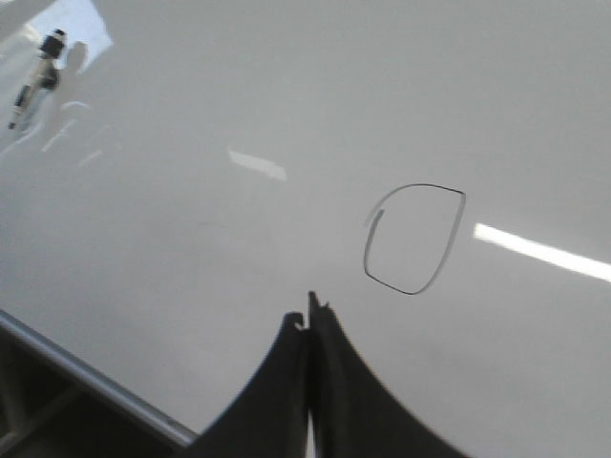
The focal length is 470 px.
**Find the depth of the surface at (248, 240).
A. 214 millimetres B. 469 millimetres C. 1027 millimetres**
B.

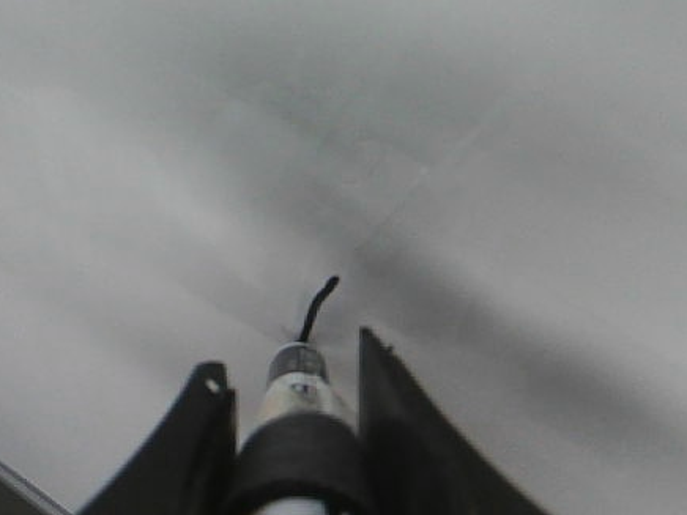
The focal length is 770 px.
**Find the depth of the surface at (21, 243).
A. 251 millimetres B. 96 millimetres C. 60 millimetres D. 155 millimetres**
A.

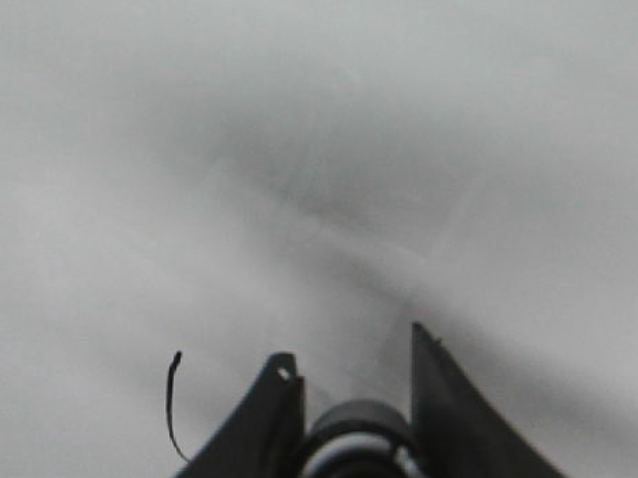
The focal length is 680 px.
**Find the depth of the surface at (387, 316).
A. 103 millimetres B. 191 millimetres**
B.

